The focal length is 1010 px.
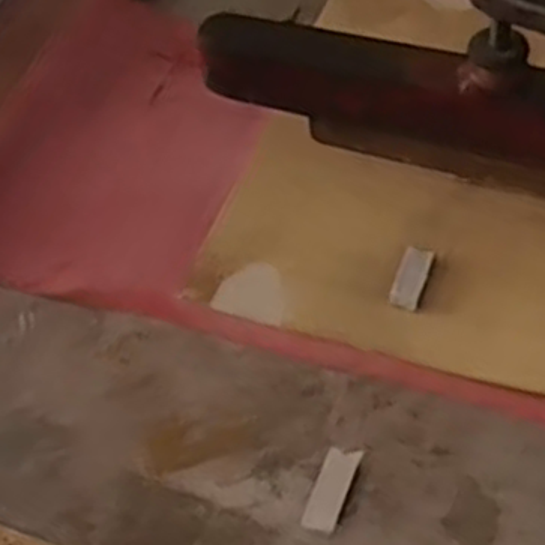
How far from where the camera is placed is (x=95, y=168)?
1.618 feet

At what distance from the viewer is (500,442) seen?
0.393 metres

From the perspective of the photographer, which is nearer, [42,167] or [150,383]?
[150,383]

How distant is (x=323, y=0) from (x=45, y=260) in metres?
0.213

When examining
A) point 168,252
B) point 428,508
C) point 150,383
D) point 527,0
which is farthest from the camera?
point 168,252

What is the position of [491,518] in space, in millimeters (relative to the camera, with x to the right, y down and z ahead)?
(80, 89, 375)

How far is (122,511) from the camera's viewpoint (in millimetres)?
395

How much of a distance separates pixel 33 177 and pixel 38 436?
0.444 feet

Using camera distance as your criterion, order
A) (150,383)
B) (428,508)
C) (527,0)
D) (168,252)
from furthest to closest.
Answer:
(168,252)
(150,383)
(428,508)
(527,0)

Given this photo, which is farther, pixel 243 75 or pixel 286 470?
pixel 243 75

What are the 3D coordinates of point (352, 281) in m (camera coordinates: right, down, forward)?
(0.035, 0.004, 0.437)

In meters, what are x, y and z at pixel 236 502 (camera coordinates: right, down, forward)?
(-0.013, 0.085, 0.390)

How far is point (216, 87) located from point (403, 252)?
4.38 inches

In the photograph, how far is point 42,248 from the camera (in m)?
0.472

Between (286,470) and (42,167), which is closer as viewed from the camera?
(286,470)

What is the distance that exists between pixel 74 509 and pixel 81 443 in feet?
0.086

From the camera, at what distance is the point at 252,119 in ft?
1.658

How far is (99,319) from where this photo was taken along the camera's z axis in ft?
1.441

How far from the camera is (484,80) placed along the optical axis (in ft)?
1.249

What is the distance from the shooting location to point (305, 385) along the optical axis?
1.362 ft

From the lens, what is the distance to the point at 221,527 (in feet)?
1.267

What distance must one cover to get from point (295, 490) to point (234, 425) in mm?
37

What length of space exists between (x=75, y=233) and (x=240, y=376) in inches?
4.48
